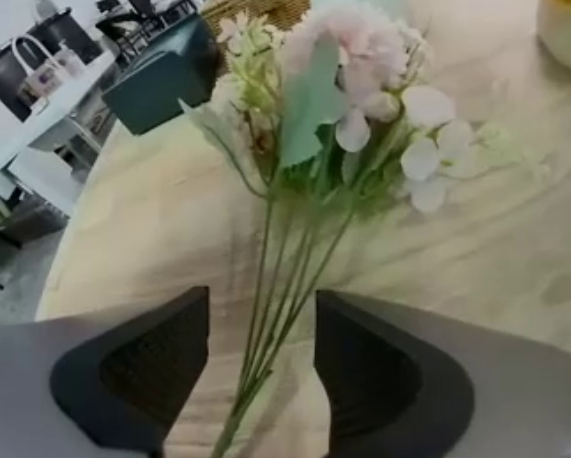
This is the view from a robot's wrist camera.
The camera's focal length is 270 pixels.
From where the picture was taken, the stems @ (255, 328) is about 172 mm away.
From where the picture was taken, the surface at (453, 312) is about 131 mm away.
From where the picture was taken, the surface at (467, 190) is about 154 mm away.
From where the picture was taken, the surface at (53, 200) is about 1434 mm away.
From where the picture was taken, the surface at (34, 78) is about 1194 mm away.
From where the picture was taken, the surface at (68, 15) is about 1601 mm away.
